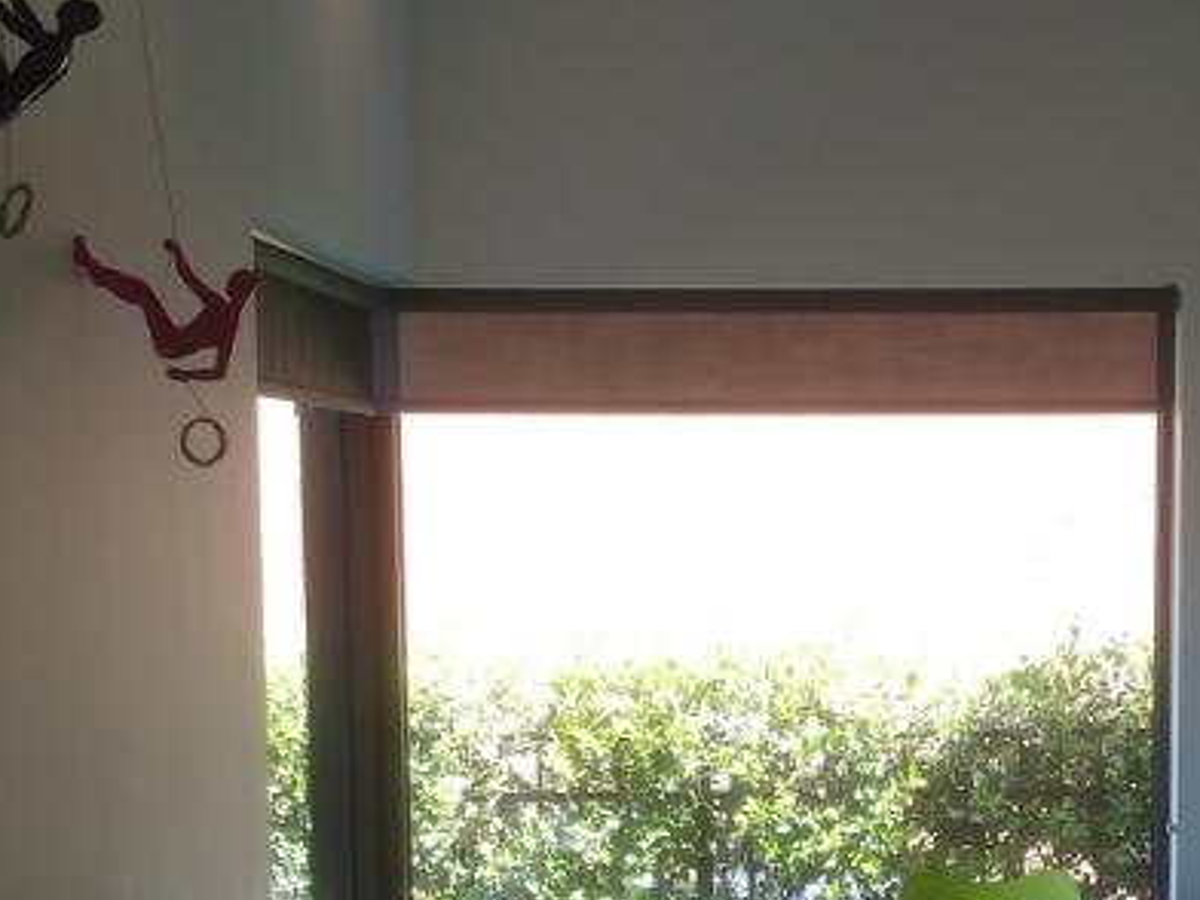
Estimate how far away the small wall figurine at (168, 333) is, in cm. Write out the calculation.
Endpoints: (76, 272), (259, 272)
Real size: about 26.6 cm
Size in pixels = 259 - 76 = 183 px
Focal length: about 2420 px
Depth = focal length * real size / size in pixels = 2420 * 26.6 / 183 = 351.8 cm
